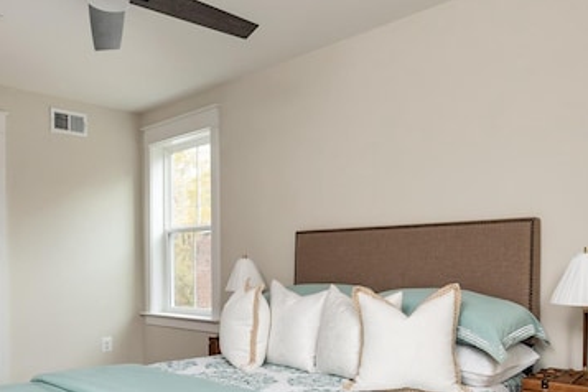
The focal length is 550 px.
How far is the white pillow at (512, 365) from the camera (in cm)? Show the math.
Edge pixels: (456, 360), (539, 357)
True span ≈ 35.3 cm
Span in pixels = √((539 − 456)² + (360 − 357)²) = 83 px
Depth = focal length × true span / span in pixels = 550 × 35.3 / 83 = 233.9 cm
